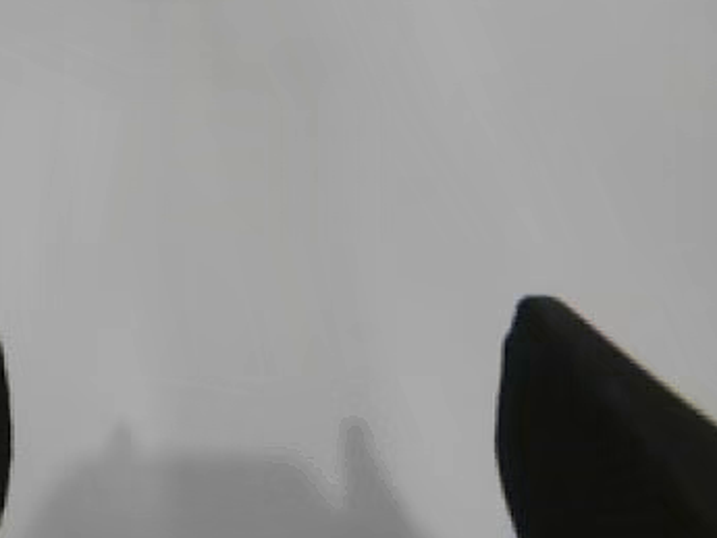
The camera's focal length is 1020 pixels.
Which one is less deep in the scene, the surface at (445,202) or the surface at (603,491)? -> The surface at (603,491) is nearer the lens.
What's the 3D distance the surface at (445,202) to the surface at (603,491)? -> Roughly 23.0 centimeters.
Tell me the distance from the viewpoint to the surface at (50,522). -> 27.3 centimeters.
Give an estimate of the distance between the surface at (82,212) and the surface at (518,25). -> 16.4 centimeters or so.
Check: the surface at (82,212) nearer than 17 centimeters to camera? Yes or no? -> No
If you stretched a string from the surface at (235,30) straight to the surface at (50,522), how long would it be? -> They're about 17.8 centimeters apart.
What's the distance to the surface at (235,30) from the camera position? -> Maybe 35.7 centimeters.
